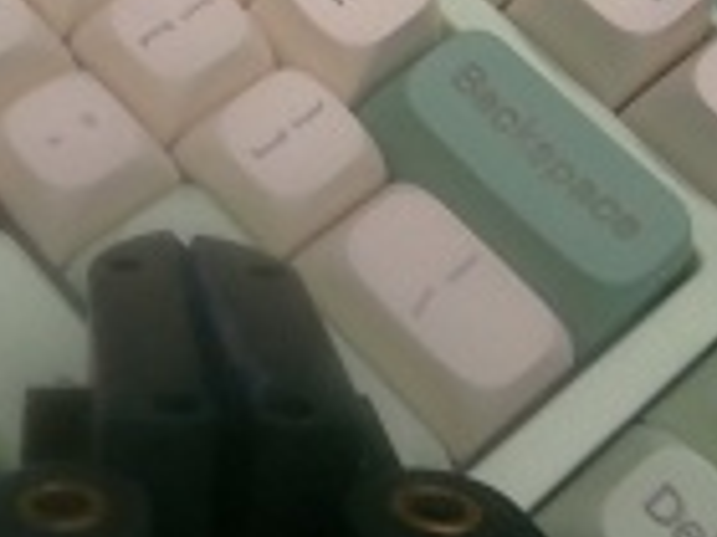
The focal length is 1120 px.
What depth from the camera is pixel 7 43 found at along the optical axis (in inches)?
4.68

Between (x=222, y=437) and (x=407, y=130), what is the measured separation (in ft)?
0.191

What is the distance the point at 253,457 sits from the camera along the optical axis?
7.5cm

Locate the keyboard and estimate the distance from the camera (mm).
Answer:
[33,17], 122 mm

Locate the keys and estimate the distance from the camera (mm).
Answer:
[437,304], 118 mm

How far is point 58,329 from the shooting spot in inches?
4.13

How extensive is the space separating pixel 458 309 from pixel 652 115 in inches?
1.46

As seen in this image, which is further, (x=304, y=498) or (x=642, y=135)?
(x=642, y=135)

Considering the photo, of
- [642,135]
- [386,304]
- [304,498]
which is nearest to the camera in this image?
[304,498]

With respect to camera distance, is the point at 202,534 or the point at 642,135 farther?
the point at 642,135

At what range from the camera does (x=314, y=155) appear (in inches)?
4.84

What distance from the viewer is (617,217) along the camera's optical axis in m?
0.126

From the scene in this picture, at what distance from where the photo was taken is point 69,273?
0.370ft

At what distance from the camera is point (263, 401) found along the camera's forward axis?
0.078 meters

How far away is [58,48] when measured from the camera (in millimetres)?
123

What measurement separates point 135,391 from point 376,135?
6.0cm

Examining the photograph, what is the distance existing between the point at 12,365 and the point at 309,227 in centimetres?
3.6

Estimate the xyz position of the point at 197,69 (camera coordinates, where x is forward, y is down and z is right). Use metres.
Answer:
(0.124, -0.022, -0.018)

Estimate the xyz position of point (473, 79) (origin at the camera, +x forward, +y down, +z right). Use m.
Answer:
(0.130, -0.021, 0.012)
